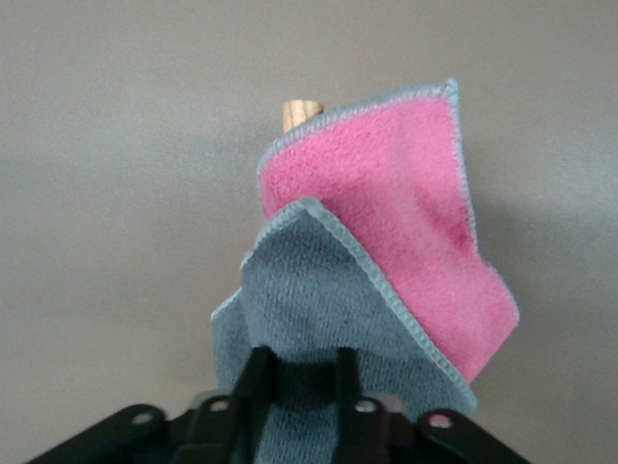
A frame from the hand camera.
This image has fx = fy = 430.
Prompt: Would you say the point at (614, 333) or the point at (363, 349) is farther from the camera?
Response: The point at (614, 333)

Prompt: Please tell me the depth of the point at (340, 100) as seen from the camera. Spell it out.
Response: Eleven inches

Prompt: Which of these two is further from the camera: the point at (24, 315), the point at (315, 444)?
Response: The point at (24, 315)

Prompt: Between the point at (70, 27) and the point at (614, 333), how far is it? Spell it out.
Response: Sixteen inches

Prompt: what is distance of the point at (43, 213) to the camera
Spell it out.
Response: Twelve inches

